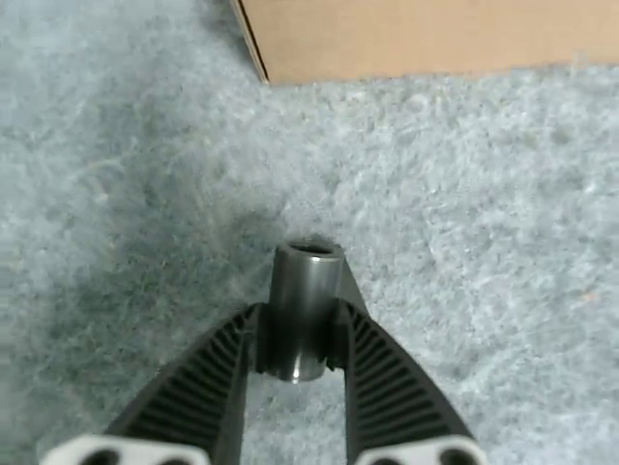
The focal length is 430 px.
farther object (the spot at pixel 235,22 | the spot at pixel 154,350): spot at pixel 235,22
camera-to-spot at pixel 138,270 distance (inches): 6.6
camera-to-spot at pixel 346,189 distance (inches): 6.6
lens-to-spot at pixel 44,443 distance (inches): 6.1
